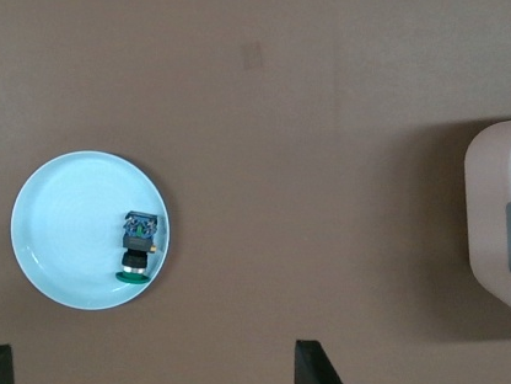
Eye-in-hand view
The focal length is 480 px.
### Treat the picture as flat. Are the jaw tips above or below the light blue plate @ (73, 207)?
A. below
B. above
A.

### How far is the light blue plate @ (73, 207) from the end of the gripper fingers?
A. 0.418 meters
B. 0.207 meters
A.

